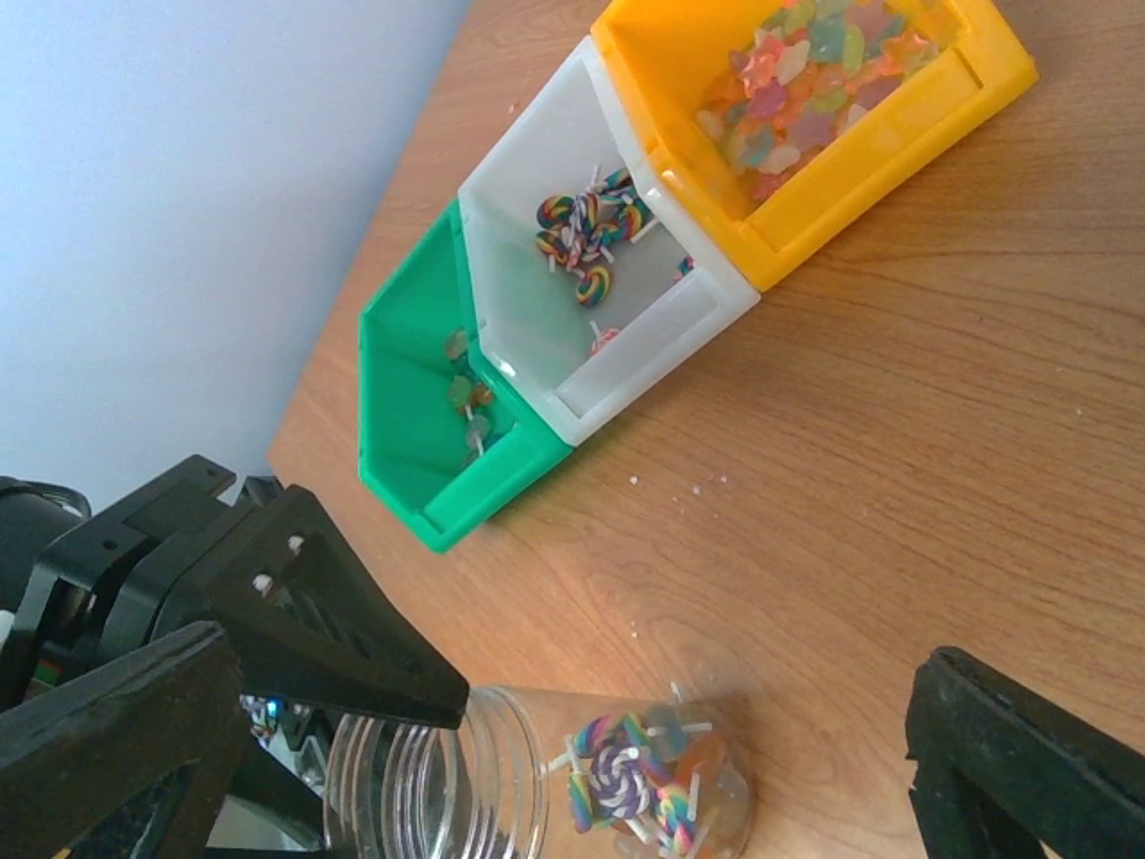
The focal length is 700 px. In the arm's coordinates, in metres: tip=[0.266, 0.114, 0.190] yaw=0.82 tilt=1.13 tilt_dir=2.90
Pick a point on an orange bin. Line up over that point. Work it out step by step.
Orange bin: at (666, 49)
Going straight down, the gripper lands at: (1023, 733)
Gap right in the picture: about -0.073 m
Gap up in the picture: about 0.334 m
Picture right, in the arm's axes = (cos(yaw), sin(yaw)) = (cos(0.82), sin(0.82)) = (0.682, 0.731)
Picture up, in the arm's axes = (-sin(yaw), cos(yaw)) = (-0.731, 0.682)
Move = gap right * picture right + gap up * picture up = -0.073 * (0.682, 0.731) + 0.334 * (-0.731, 0.682) = (-0.294, 0.174) m
New position = tip + move = (0.266, 0.114) + (-0.294, 0.174) = (-0.028, 0.288) m
Distance to move = sqrt((-0.294)^2 + 0.174^2) = 0.342 m
Already lined up (within 0.02 m)? 0.342 >= 0.02, so no
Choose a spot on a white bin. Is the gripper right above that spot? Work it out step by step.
White bin: at (534, 331)
Going straight down, the gripper lands at: (1023, 733)
Gap right in the picture: about -0.173 m
Gap up in the picture: about 0.200 m
Picture right, in the arm's axes = (cos(yaw), sin(yaw)) = (cos(0.82), sin(0.82)) = (0.682, 0.731)
Picture up, in the arm's axes = (-sin(yaw), cos(yaw)) = (-0.731, 0.682)
Move = gap right * picture right + gap up * picture up = -0.173 * (0.682, 0.731) + 0.200 * (-0.731, 0.682) = (-0.264, 0.010) m
New position = tip + move = (0.266, 0.114) + (-0.264, 0.010) = (0.002, 0.124) m
Distance to move = sqrt((-0.264)^2 + 0.010^2) = 0.264 m
Lined up (within 0.02 m)? 0.264 >= 0.02, so no
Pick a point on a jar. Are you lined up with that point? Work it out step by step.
Jar: at (546, 773)
Going straight down, the gripper lands at: (1023, 733)
Gap right in the picture: about -0.097 m
Gap up in the picture: about -0.012 m
Picture right, in the arm's axes = (cos(yaw), sin(yaw)) = (cos(0.82), sin(0.82)) = (0.682, 0.731)
Picture up, in the arm's axes = (-sin(yaw), cos(yaw)) = (-0.731, 0.682)
Move = gap right * picture right + gap up * picture up = -0.097 * (0.682, 0.731) + (-0.012) * (-0.731, 0.682) = (-0.057, -0.079) m
New position = tip + move = (0.266, 0.114) + (-0.057, -0.079) = (0.209, 0.035) m
Distance to move = sqrt((-0.057)^2 + (-0.079)^2) = 0.097 m
Lined up (within 0.02 m)? 0.097 >= 0.02, so no
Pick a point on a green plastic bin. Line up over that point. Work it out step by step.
Green plastic bin: at (412, 451)
Going straight down, the gripper lands at: (1023, 733)
Gap right in the picture: about -0.289 m
Gap up in the picture: about 0.168 m
Picture right, in the arm's axes = (cos(yaw), sin(yaw)) = (cos(0.82), sin(0.82)) = (0.682, 0.731)
Picture up, in the arm's axes = (-sin(yaw), cos(yaw)) = (-0.731, 0.682)
Move = gap right * picture right + gap up * picture up = -0.289 * (0.682, 0.731) + 0.168 * (-0.731, 0.682) = (-0.320, -0.097) m
New position = tip + move = (0.266, 0.114) + (-0.320, -0.097) = (-0.054, 0.017) m
Distance to move = sqrt((-0.320)^2 + (-0.097)^2) = 0.334 m
Already lined up (within 0.02 m)? 0.334 >= 0.02, so no
